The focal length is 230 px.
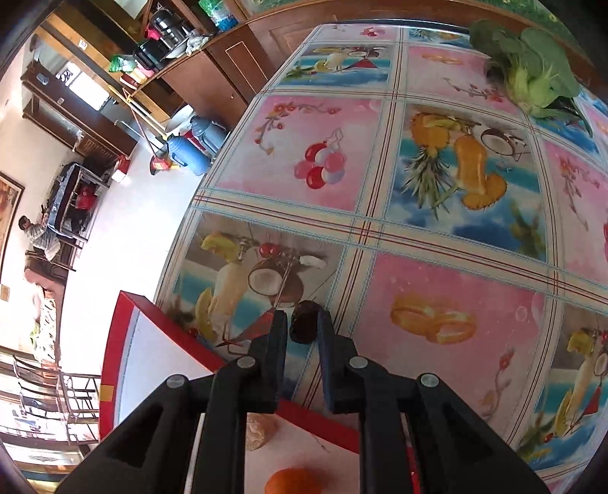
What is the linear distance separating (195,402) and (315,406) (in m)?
0.081

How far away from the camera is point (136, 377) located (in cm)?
15.7

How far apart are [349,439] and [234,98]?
1.438 m

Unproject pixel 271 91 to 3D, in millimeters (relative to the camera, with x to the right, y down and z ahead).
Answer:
(-34, -188, 216)

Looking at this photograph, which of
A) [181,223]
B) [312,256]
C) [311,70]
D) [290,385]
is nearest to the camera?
[290,385]

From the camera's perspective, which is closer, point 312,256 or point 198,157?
point 312,256

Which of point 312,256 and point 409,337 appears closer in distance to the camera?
point 409,337

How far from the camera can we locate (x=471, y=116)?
0.134 m

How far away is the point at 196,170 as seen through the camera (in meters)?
1.397

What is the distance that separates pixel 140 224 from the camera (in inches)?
62.89

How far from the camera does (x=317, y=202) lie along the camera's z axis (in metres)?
0.159

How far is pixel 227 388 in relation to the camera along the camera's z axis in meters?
0.062

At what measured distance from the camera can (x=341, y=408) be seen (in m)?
0.061

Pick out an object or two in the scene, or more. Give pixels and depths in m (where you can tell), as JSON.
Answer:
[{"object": "orange", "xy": [288, 480]}, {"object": "fruit-print tablecloth", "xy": [436, 235], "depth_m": 0.124}, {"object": "dark red date", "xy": [302, 320], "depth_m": 0.124}]

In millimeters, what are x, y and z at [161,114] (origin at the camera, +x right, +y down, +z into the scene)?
(-1087, -1107, 1323)

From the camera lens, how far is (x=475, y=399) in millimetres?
86

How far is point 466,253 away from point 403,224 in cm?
4.4

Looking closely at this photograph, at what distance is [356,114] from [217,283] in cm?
18.1
